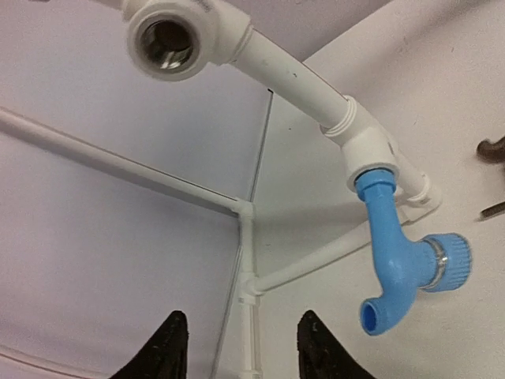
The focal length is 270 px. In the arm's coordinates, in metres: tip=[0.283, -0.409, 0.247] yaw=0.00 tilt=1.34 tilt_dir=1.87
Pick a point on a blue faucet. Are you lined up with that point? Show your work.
Blue faucet: pixel (434, 264)
Where the gripper would land, going straight down: (430, 333)
Offset right in the image ≈ 0.051 m
Offset up in the image ≈ 0.027 m
Image right, in the arm's axes = (cos(yaw), sin(yaw)) = (cos(0.00), sin(0.00)) = (1.000, 0.000)
Image up, in the arm's axes = (-sin(yaw), cos(yaw)) = (0.000, 1.000)
Move = offset right · image right + offset up · image up = 0.051 · (1.000, 0.000) + 0.027 · (0.000, 1.000) = (0.051, 0.027) m
Target = tip + move = (0.283, -0.409) + (0.051, 0.027) = (0.334, -0.382) m
Length of the move = √(0.051² + 0.027²) = 0.058 m
Lined up (within 0.02 m)? 0.058 ≥ 0.02, so no
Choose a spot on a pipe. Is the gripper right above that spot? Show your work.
Pipe: pixel (357, 238)
Where the gripper would land, going straight down: (430, 333)
Offset right in the image ≈ -0.057 m
Offset up in the image ≈ 0.147 m
Image right, in the arm's axes = (cos(yaw), sin(yaw)) = (cos(0.00), sin(0.00)) = (1.000, 0.000)
Image up, in the arm's axes = (-sin(yaw), cos(yaw)) = (0.000, 1.000)
Move = offset right · image right + offset up · image up = -0.057 · (1.000, 0.000) + 0.147 · (0.000, 1.000) = (-0.057, 0.147) m
Target = tip + move = (0.283, -0.409) + (-0.057, 0.147) = (0.226, -0.262) m
Length of the move = √((-0.057)² + 0.147²) = 0.158 m
Lined up (within 0.02 m)? 0.158 ≥ 0.02, so no
